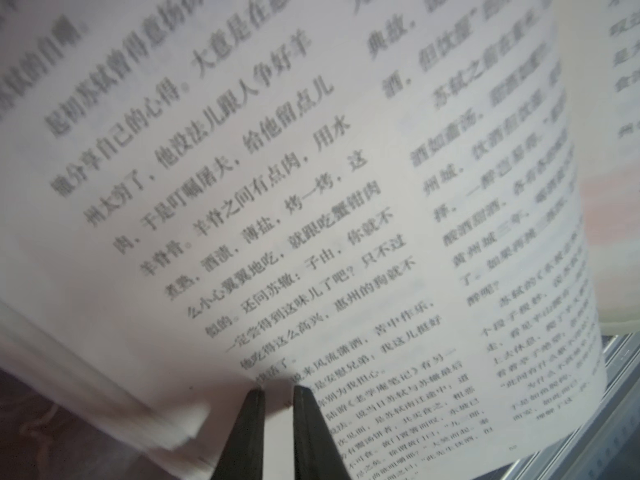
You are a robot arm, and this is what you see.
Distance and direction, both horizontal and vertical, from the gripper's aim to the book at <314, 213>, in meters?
right by 0.008, up by 0.063
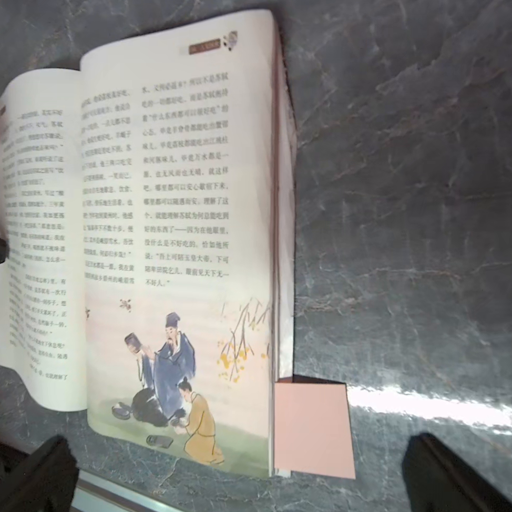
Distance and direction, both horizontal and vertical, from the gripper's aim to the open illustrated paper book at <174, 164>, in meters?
left by 0.044, up by 0.031
